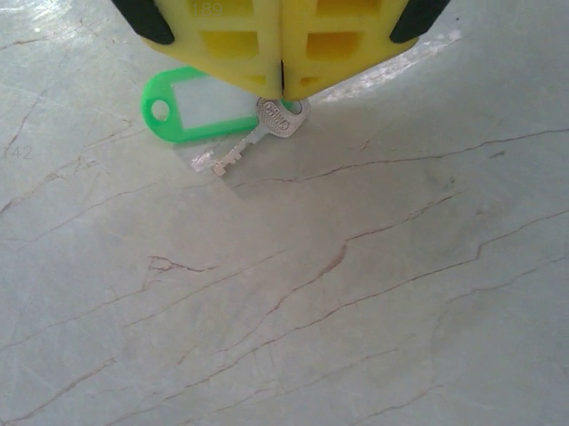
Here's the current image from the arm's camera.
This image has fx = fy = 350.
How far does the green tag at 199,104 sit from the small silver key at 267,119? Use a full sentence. The segment joining the small silver key at 267,119 and the green tag at 199,104 has a length of 2.5 cm.
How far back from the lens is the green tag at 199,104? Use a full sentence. The green tag at 199,104 is at a depth of 11.5 cm.
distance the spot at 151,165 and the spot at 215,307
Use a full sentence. The estimated distance from the spot at 215,307 to the spot at 151,165 is 5.1 cm.
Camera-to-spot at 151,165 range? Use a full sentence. The distance between the lens and the spot at 151,165 is 11.3 cm.
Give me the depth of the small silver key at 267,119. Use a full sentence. The range from the camera to the small silver key at 267,119 is 10.7 cm.
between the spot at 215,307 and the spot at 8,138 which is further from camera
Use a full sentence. Between the spot at 215,307 and the spot at 8,138, the one lying at greater depth is the spot at 8,138.
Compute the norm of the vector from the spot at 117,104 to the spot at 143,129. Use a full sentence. distance from the spot at 117,104 to the spot at 143,129 is roughly 1.5 cm
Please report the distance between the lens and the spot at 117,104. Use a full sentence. Measured from the camera, the spot at 117,104 is 12.1 cm away.
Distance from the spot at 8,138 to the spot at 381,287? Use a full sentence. The spot at 381,287 and the spot at 8,138 sit about 13.9 cm from each other.
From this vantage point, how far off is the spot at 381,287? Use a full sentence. As far as I can tell, the spot at 381,287 is 9.3 cm from the camera.
